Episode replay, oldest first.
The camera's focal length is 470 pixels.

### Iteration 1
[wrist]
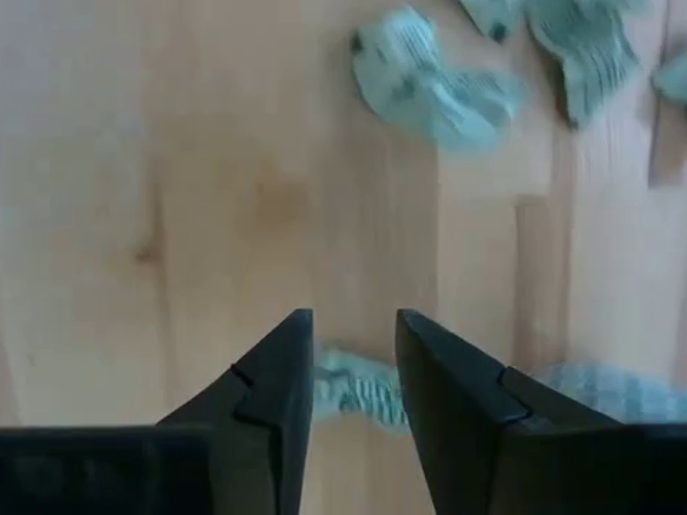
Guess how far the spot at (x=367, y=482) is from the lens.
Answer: roughly 0.167 m

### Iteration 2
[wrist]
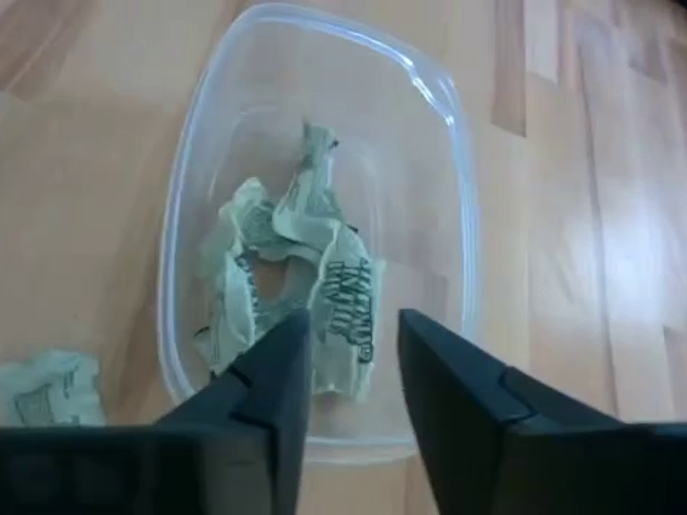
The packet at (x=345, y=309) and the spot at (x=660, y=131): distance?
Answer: roughly 0.282 m
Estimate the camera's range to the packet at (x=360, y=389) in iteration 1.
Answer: roughly 0.146 m
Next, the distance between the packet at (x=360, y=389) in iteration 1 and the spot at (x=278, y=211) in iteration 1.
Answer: roughly 0.061 m

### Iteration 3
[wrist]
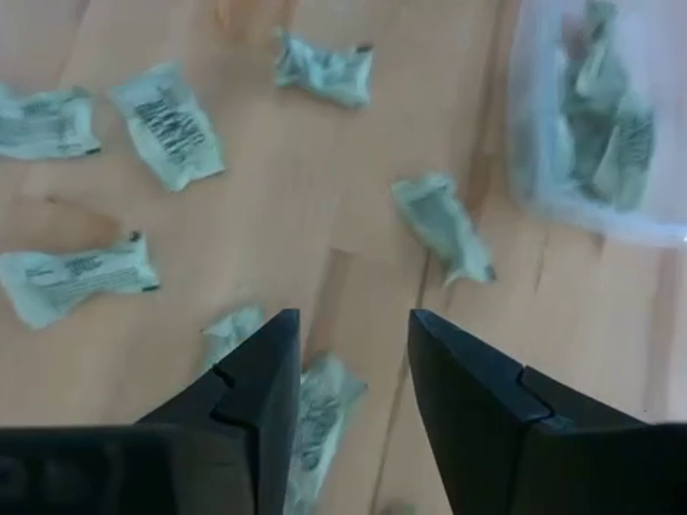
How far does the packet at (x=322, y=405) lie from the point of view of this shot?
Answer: roughly 0.188 m
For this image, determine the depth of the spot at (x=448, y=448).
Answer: roughly 0.083 m
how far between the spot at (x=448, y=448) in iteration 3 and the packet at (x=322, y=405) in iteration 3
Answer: roughly 0.112 m
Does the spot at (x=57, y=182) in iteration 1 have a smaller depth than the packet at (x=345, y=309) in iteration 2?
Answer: yes

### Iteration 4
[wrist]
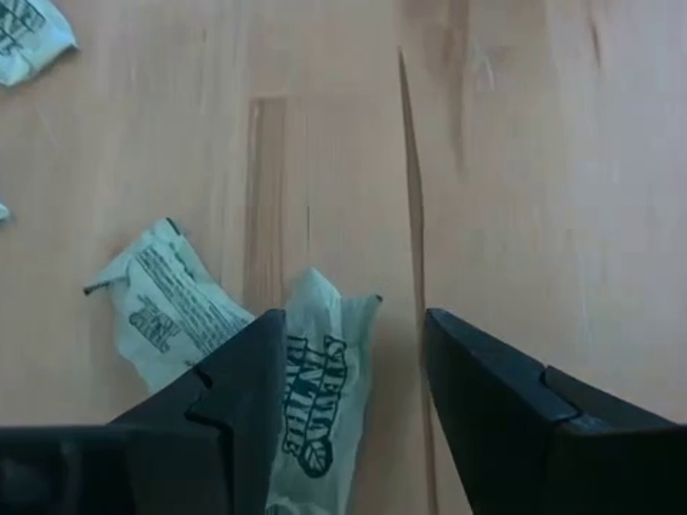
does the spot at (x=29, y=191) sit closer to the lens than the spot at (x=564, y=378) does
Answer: no

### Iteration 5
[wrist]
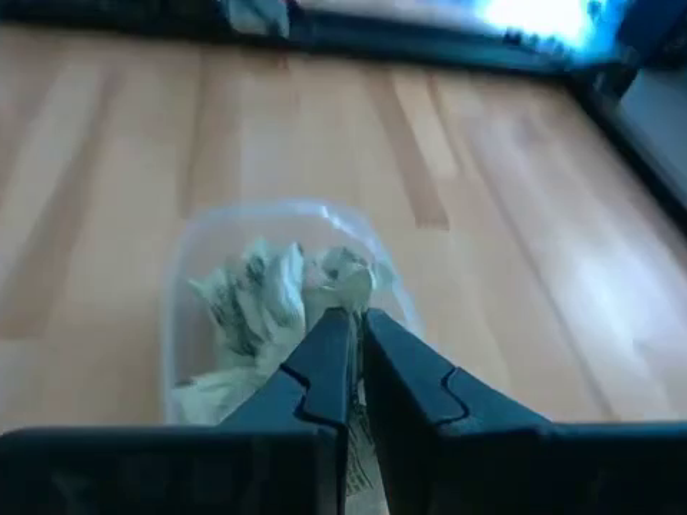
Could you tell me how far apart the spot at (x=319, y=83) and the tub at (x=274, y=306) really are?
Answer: roughly 0.273 m
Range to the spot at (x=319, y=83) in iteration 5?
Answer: roughly 0.397 m

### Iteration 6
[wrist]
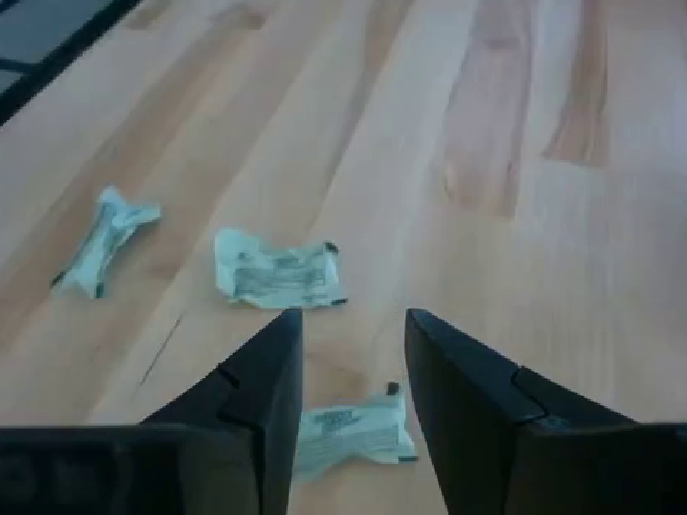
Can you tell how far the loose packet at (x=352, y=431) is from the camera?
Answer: roughly 0.148 m
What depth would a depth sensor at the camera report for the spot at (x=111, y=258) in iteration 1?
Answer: roughly 0.128 m
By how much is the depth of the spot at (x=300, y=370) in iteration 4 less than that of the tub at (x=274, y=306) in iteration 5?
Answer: 0.079 m
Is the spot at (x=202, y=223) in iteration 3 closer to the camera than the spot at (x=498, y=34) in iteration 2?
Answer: yes
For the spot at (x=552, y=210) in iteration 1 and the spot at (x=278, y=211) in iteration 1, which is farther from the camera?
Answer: the spot at (x=552, y=210) in iteration 1
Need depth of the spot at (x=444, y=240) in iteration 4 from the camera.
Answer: roughly 0.119 m
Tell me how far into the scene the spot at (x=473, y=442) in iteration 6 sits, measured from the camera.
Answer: roughly 0.071 m
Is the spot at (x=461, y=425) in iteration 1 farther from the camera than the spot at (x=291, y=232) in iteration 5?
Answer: no
